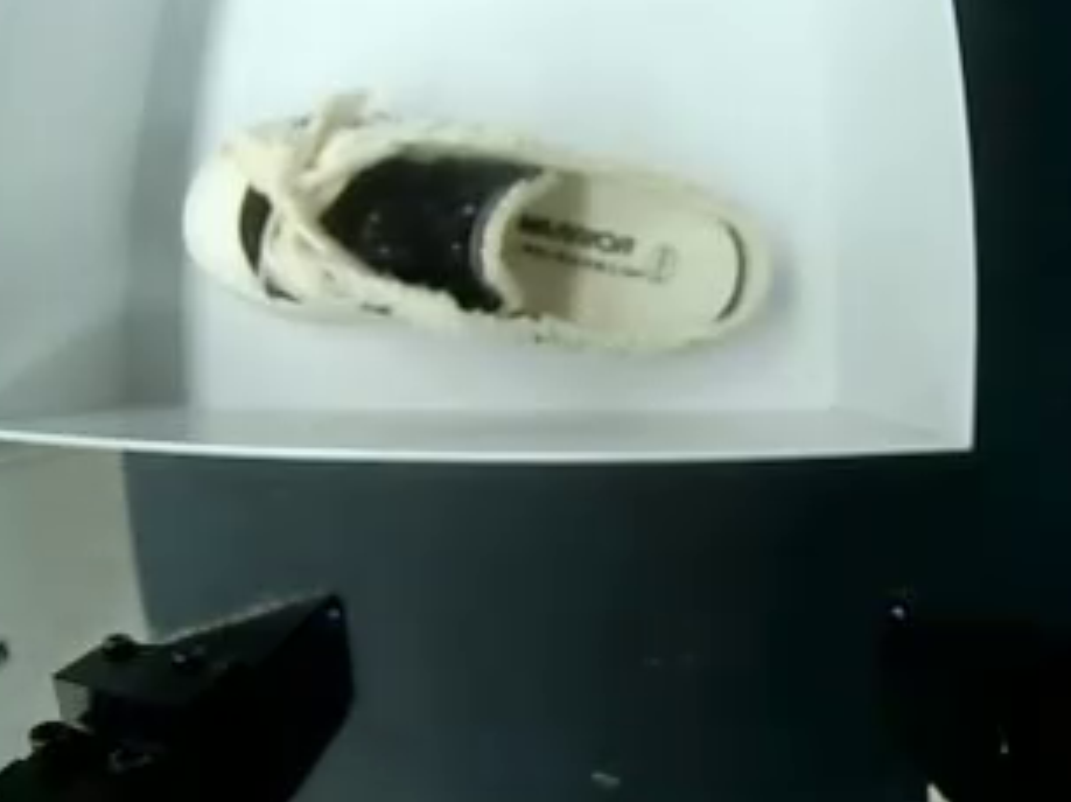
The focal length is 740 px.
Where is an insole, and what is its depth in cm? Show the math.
Pixel: (628, 260)
Edge pixels: (605, 332), (643, 190)
Span in pixels = √((643 - 605)² + (332 - 190)²) = 147 px
Actual span ≈ 6.4 cm
Distance = focal length · actual span / span in pixels = 740 · 6.4 / 147 = 32.2 cm
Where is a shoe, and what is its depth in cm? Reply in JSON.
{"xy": [330, 211], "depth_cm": 27.9}
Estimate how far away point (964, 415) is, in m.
0.21
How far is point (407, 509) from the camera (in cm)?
34.3
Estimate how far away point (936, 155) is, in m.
0.22
